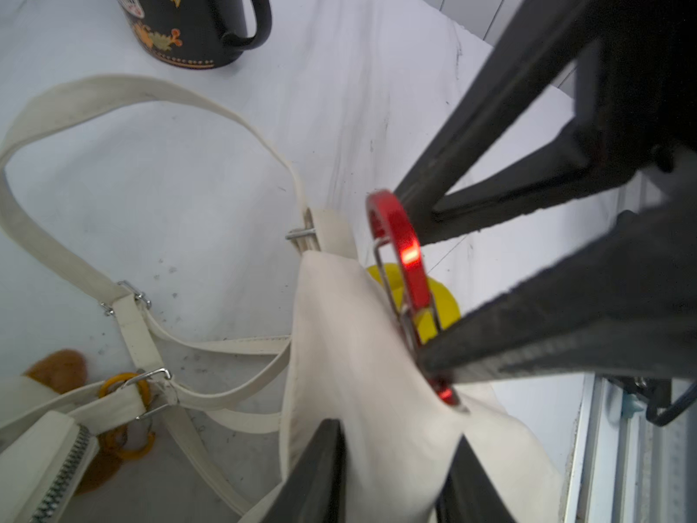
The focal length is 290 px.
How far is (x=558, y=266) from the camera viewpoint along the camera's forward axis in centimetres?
5.2

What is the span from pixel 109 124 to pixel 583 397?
1.457 feet

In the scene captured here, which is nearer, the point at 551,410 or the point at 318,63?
the point at 551,410

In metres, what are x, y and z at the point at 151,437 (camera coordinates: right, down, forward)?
(-0.115, 0.098, 0.186)

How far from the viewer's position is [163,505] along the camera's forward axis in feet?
0.578

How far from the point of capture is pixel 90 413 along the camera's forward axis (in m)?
0.177

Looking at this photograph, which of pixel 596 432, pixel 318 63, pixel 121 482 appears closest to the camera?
pixel 121 482

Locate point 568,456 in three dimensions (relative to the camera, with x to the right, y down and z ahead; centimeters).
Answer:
(17.3, 14.4, 21.5)

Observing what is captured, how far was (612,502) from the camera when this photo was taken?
20.7 centimetres

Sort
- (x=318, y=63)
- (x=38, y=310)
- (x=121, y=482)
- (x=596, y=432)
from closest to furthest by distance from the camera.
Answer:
1. (x=121, y=482)
2. (x=38, y=310)
3. (x=596, y=432)
4. (x=318, y=63)

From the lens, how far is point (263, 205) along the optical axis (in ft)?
0.817

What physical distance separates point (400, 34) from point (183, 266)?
34.9cm

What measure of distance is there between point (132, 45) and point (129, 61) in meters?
0.019

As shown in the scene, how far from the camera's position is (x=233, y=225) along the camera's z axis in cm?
23.9

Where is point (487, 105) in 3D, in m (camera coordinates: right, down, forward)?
(0.029, -0.030, 0.058)

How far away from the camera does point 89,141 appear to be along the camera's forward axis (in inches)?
9.69

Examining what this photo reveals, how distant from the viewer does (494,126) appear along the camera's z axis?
60mm

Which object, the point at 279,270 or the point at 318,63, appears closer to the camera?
the point at 279,270

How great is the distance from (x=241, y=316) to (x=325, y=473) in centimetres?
16.3

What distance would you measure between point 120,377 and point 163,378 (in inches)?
0.88

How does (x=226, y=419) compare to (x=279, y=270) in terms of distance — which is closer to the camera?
(x=226, y=419)

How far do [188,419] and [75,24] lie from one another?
33.0cm

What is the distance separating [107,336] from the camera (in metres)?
0.202
